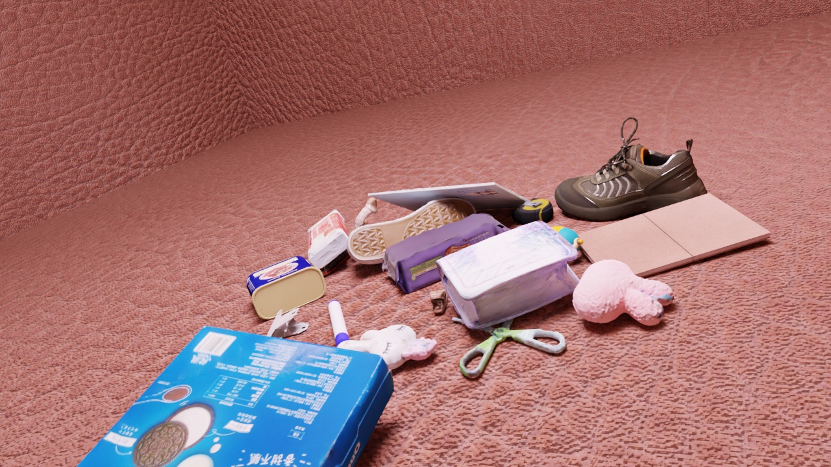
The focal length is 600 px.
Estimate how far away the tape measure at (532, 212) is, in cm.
102.6
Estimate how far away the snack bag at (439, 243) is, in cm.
94.1
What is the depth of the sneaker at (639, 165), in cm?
94.2
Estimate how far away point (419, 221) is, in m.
0.993
